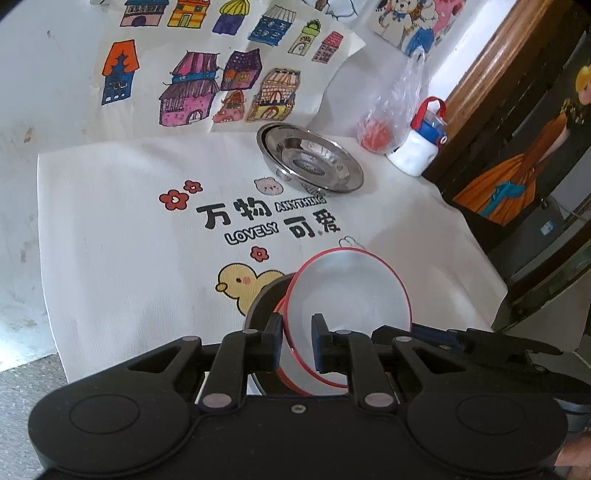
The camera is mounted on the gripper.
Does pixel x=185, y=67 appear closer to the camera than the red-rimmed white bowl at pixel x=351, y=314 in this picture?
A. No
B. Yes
A
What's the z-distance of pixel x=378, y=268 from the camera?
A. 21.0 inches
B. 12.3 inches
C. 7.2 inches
C
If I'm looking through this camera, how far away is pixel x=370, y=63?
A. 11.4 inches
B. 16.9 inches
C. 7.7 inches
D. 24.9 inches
B
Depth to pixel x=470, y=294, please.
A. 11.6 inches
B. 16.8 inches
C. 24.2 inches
B
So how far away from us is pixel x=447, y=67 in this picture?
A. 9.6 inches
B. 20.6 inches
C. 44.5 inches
B
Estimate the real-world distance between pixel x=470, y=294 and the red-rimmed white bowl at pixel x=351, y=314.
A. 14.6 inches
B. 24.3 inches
A
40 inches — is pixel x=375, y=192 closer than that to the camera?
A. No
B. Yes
B
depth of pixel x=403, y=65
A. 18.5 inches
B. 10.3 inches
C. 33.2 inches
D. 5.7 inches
A
